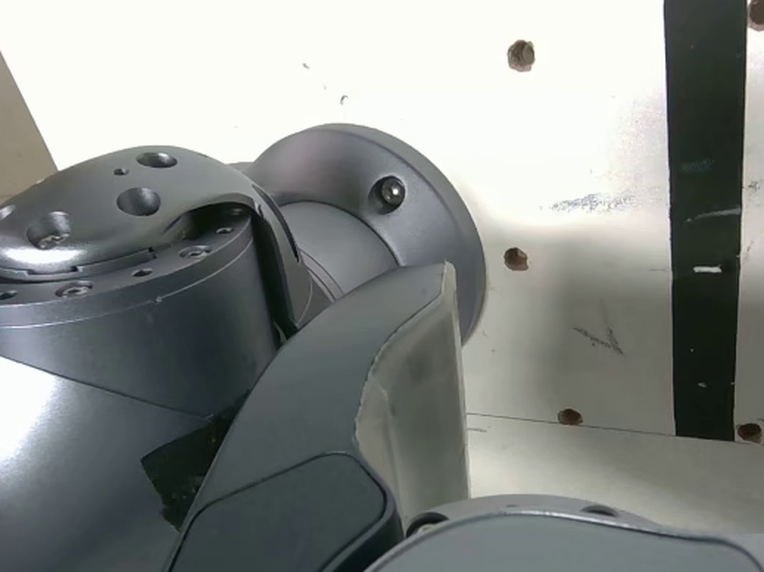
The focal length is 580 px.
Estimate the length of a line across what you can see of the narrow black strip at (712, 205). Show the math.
True size ~ 2.0 cm
Endpoints: (670, 204), (740, 206)
Size in pixels = sqrt((740 - 670)**2 + (206 - 204)**2) = 70 px
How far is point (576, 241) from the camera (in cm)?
19.3
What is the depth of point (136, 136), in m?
0.247
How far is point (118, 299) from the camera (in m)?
0.103
